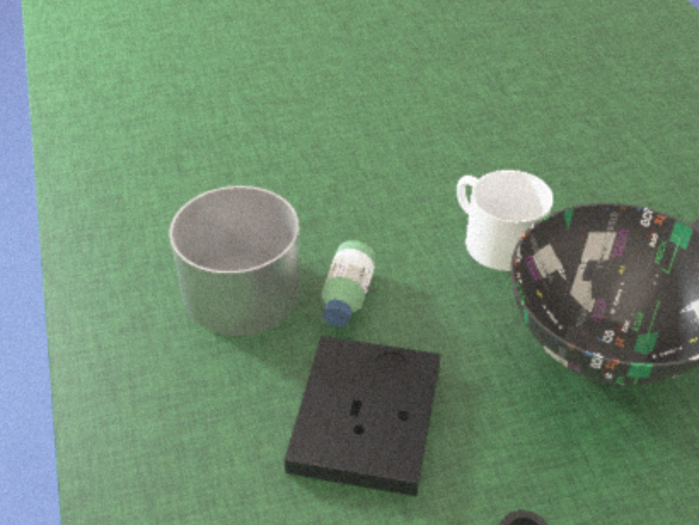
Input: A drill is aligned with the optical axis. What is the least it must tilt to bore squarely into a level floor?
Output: 46 deg.
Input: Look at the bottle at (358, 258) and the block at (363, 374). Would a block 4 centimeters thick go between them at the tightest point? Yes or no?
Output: No.
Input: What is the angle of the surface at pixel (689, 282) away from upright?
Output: 30 deg.
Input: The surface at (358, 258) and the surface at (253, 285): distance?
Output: 14 centimeters.
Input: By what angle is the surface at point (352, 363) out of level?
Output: 0 deg.
